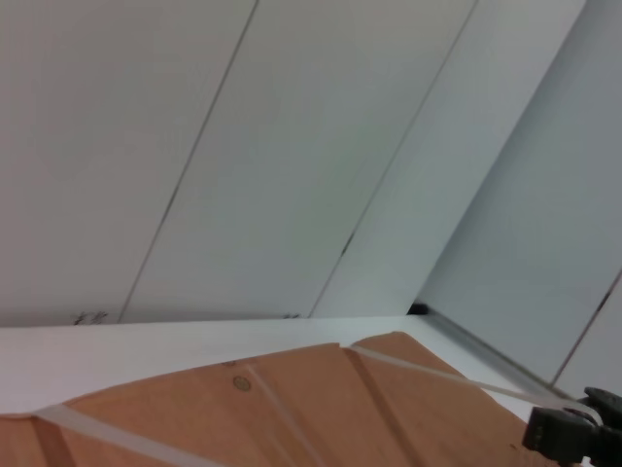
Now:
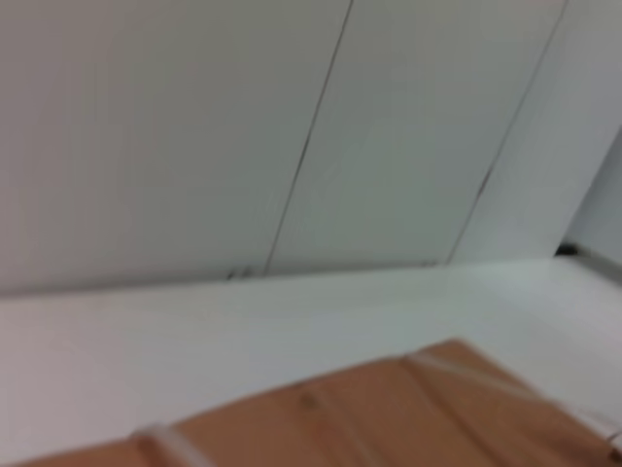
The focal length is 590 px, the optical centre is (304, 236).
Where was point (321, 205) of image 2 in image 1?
[188, 252]
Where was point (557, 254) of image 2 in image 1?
[409, 313]
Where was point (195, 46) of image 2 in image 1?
[66, 78]
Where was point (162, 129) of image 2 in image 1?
[18, 160]
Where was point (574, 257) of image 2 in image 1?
[424, 317]
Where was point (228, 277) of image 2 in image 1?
[75, 323]
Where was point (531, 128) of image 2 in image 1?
[395, 196]
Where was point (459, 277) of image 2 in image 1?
[319, 331]
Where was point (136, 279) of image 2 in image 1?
out of view
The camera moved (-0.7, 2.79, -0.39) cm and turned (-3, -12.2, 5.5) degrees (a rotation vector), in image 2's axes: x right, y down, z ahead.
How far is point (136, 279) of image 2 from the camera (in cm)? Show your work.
In image 1: out of view, so can't triangulate
Estimated depth ≈ 71.8 cm
